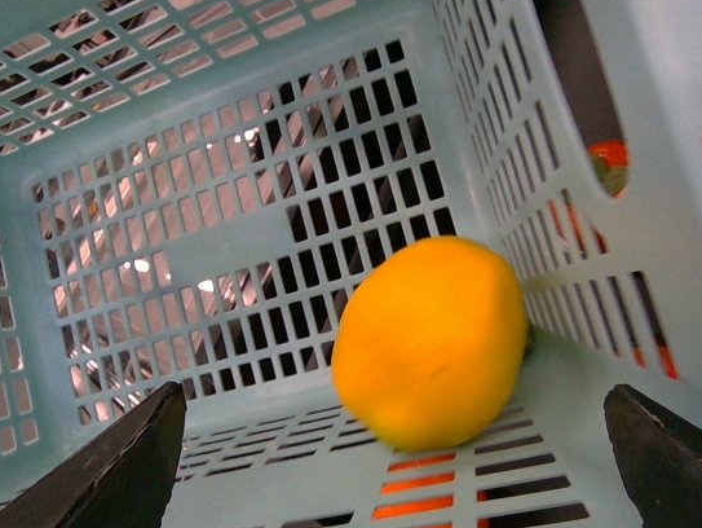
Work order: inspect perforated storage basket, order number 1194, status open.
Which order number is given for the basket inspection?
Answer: 1194
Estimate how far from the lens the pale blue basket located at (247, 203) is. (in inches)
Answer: 13 in
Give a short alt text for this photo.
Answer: A yellow-orange fruit-like object lies in a pale, perforated plastic basket.
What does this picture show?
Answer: A rounded yellow-orange object, which looks like a fruit, sits in a pale blue-grey basket with openings in its sides and base, with dark gripper tips at the lower edges.
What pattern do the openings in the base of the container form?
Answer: A grid of small rectangular holes
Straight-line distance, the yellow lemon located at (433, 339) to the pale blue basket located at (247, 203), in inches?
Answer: 7 in
